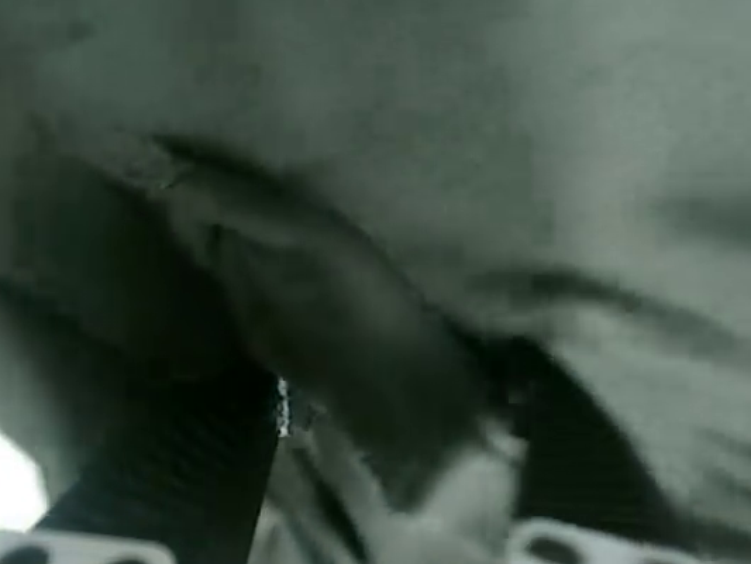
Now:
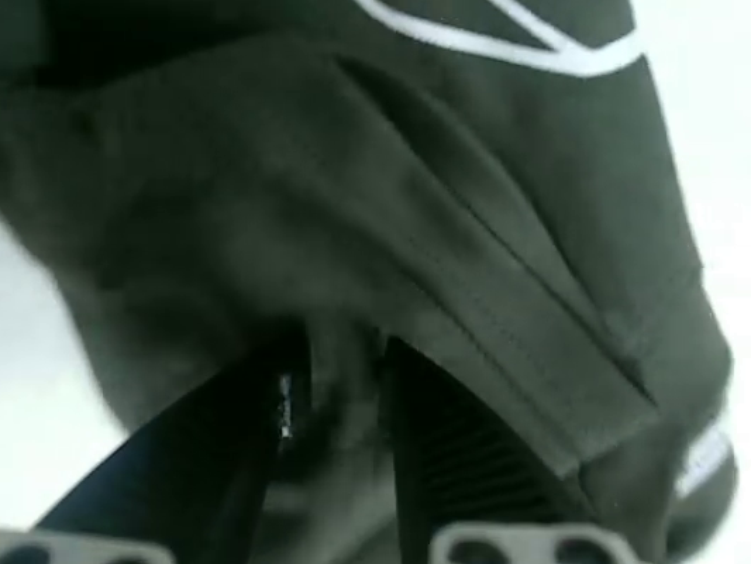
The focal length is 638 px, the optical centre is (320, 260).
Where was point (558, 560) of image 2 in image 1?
on the gripper
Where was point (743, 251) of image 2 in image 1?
out of view
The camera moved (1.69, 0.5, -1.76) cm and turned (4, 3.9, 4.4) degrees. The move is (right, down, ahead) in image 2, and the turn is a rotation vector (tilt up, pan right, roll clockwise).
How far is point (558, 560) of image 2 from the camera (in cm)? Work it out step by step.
Match in image 1: it moves with the camera, so can't triangulate
Depth by eye ≈ 7.5 cm
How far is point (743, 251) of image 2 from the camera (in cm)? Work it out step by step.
Match in image 1: out of view, so can't triangulate
Depth by eye ≈ 15.7 cm
